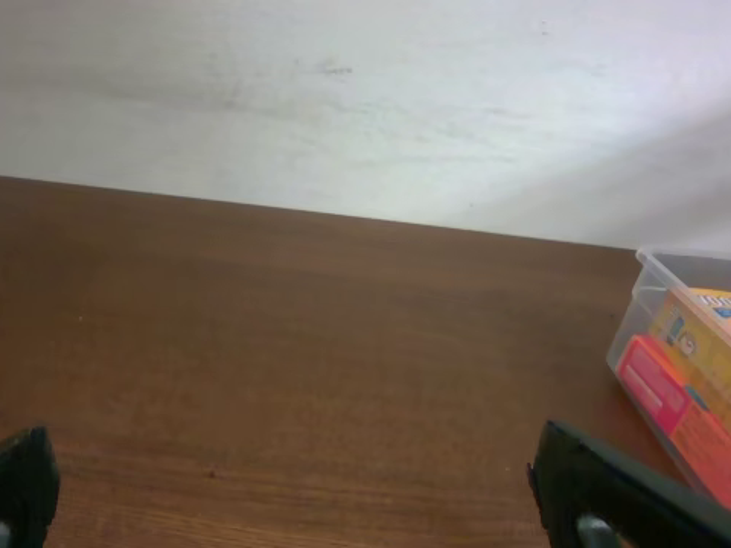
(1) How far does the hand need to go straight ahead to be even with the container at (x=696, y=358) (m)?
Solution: Approx. 0.195 meters.
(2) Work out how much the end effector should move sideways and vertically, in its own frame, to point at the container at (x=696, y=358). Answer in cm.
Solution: It's 26.0 centimeters to the right and 11.9 centimeters down.
